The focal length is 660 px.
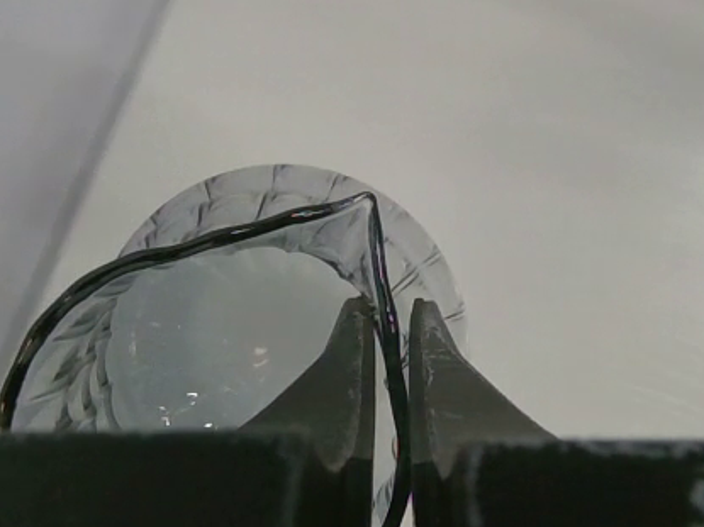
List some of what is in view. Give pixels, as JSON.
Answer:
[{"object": "clear ribbed glass vessel", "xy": [206, 316]}]

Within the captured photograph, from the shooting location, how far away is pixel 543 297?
1.090 feet

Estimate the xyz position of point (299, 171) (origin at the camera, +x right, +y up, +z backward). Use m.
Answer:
(-0.030, 0.053, -0.382)

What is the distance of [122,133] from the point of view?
0.425 metres

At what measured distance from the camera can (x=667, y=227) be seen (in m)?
0.315

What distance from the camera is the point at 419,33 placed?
0.366m

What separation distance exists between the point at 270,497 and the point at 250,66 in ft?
1.284

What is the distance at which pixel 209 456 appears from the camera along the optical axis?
0.115 ft

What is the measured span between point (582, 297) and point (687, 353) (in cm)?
5.6

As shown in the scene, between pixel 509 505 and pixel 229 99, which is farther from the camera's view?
pixel 229 99

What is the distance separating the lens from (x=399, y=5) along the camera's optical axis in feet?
1.218

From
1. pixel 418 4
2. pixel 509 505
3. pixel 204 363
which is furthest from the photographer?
pixel 418 4

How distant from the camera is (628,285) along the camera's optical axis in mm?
319

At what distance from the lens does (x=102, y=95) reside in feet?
1.357

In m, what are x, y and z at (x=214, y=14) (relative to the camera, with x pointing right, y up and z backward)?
(-0.085, 0.154, -0.411)

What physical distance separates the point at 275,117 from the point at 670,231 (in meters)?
0.227

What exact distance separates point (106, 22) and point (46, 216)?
12.3cm

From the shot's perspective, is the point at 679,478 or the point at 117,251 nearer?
the point at 679,478
